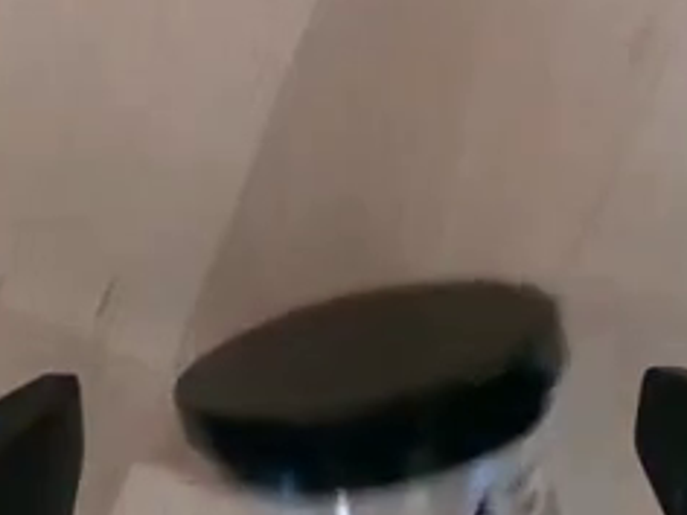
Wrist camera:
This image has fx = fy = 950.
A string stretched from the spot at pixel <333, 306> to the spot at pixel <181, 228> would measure 2.4 centimeters.
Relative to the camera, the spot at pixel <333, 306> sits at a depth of 13.0 centimeters.
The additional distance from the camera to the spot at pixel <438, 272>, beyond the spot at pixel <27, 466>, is 4.4 centimeters.
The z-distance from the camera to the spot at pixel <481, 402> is 9.6 centimeters.
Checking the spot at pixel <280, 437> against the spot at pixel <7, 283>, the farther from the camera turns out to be the spot at pixel <7, 283>.
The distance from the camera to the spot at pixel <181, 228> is 13.1 centimeters.
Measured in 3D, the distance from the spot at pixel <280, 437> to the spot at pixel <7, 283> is 5.7 centimeters.
